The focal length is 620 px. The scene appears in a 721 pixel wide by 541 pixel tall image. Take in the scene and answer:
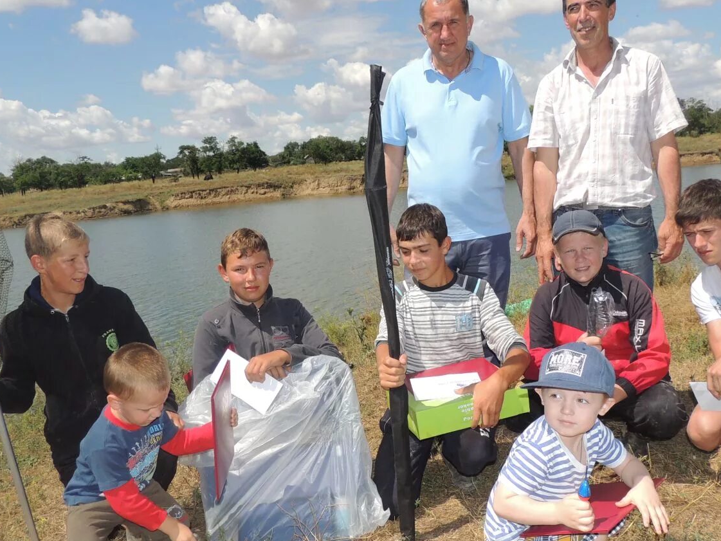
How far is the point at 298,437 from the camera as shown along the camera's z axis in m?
2.88

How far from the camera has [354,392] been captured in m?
3.01

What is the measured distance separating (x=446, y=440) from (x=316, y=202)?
3565cm

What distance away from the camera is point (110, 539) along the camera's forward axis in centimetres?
338

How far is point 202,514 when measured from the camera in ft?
11.5

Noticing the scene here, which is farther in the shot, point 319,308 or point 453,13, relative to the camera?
point 319,308

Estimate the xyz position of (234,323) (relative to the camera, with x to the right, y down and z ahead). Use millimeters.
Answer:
(-678, 287, 3375)

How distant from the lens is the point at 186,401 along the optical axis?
3102 mm

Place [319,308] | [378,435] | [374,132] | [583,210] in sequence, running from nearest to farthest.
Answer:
[374,132]
[583,210]
[378,435]
[319,308]

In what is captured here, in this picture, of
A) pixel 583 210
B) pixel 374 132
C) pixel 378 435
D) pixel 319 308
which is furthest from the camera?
pixel 319 308

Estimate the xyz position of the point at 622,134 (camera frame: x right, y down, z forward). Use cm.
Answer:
(147, -76, 347)

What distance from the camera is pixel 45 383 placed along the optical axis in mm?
3333

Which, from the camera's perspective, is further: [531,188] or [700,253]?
[531,188]

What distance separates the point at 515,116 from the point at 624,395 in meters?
1.77

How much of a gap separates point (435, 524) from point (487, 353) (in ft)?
3.43

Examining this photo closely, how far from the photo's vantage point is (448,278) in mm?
3246

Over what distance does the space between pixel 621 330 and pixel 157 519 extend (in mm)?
2369

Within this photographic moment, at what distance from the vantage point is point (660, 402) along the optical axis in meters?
3.05

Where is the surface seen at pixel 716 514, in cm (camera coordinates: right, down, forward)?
(159, 109, 269)

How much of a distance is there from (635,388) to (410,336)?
1.16m

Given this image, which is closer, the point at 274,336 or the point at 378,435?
the point at 274,336

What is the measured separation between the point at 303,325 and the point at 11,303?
12922 millimetres

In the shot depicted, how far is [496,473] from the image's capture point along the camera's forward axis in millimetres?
3396
